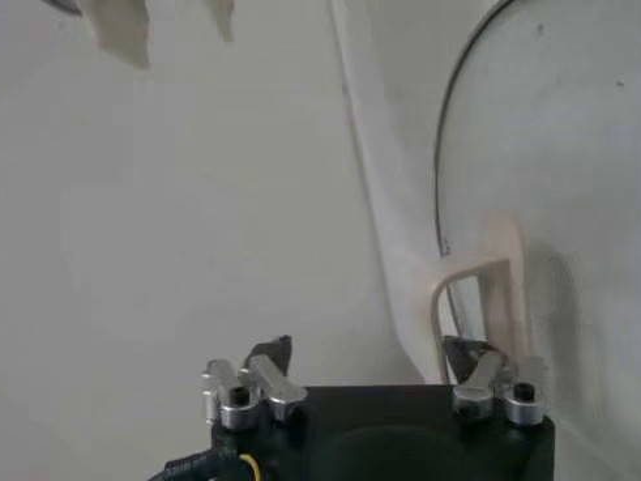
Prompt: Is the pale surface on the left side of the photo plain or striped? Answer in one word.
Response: Plain

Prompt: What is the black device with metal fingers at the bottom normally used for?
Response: It is a gripper, normally used for grasping and holding objects.

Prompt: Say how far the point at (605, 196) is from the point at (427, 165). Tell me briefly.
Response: approx 18.6 centimeters

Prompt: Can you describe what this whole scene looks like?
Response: A black gripper with silver metal finger parts reaches in from the bottom of the view. In front of it are smooth, pale surfaces, with a light-coloured handle-like loop near the right finger and a thin dark curved line at the upper right. A couple of pale pointed shapes poke in at the top left.

